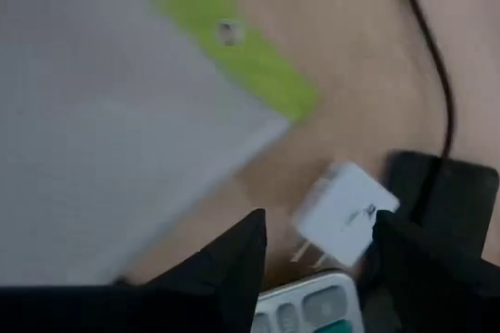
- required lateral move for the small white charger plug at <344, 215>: right
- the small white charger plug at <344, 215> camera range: 151 millimetres
